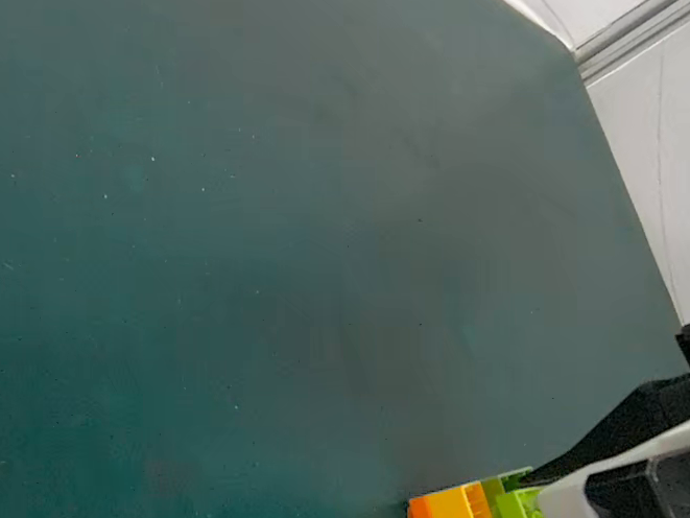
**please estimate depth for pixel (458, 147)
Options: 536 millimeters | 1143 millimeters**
536 millimeters

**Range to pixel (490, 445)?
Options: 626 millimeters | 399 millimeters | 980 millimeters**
399 millimeters

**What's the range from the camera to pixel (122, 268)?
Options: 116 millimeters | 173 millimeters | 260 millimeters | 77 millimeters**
260 millimeters

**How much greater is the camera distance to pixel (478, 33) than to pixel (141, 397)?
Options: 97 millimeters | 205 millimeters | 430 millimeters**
430 millimeters

